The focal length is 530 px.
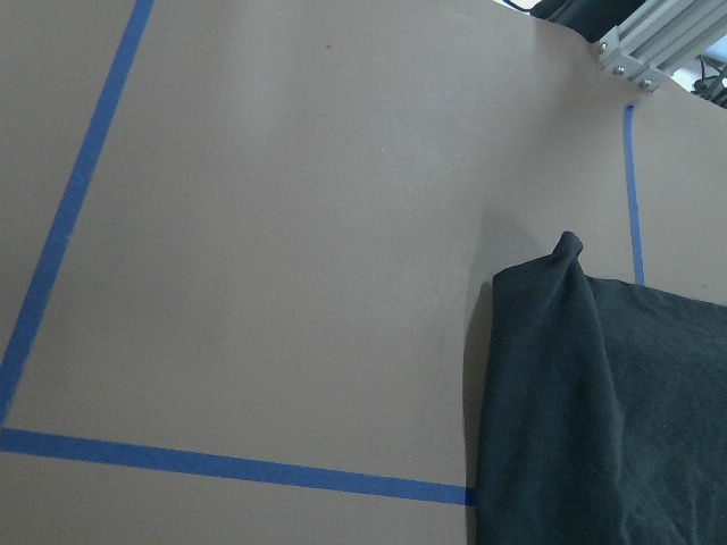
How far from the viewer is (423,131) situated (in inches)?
15.14

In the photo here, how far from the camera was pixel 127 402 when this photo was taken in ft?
0.852

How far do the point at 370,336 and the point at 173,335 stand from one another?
112 mm

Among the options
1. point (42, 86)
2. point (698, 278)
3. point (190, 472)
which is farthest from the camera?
point (698, 278)

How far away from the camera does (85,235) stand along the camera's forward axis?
27.7 cm

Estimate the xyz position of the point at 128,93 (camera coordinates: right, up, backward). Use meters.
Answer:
(-0.138, 0.107, -0.310)

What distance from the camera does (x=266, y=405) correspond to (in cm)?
28.4

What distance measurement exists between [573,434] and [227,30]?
342 millimetres

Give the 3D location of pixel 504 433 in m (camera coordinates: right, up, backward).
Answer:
(0.085, -0.095, -0.320)

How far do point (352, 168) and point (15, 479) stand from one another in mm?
249

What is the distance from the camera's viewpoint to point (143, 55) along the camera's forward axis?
321 millimetres

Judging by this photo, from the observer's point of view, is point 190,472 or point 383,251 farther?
point 383,251

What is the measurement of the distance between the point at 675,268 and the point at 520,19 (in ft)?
0.829

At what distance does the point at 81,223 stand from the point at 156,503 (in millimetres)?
148

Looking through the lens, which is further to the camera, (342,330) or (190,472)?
(342,330)

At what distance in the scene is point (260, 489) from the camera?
0.269m

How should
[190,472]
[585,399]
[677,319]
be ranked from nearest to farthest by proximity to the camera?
[190,472], [585,399], [677,319]

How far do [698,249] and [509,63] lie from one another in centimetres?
23.0

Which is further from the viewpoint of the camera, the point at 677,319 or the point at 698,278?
the point at 698,278

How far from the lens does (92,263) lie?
0.274 metres

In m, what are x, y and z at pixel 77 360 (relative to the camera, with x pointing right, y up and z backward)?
(-0.140, -0.041, -0.258)

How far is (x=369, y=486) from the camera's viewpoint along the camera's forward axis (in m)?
0.290

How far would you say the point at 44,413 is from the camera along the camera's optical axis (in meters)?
0.246
